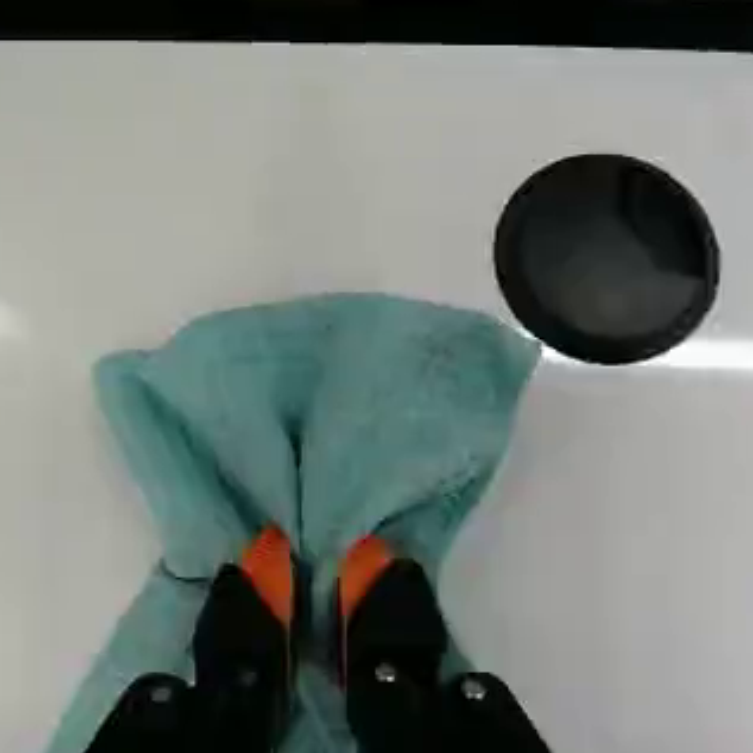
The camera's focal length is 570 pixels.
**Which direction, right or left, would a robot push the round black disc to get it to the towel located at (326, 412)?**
left

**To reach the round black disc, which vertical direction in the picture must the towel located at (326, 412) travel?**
up

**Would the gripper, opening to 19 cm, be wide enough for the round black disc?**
yes

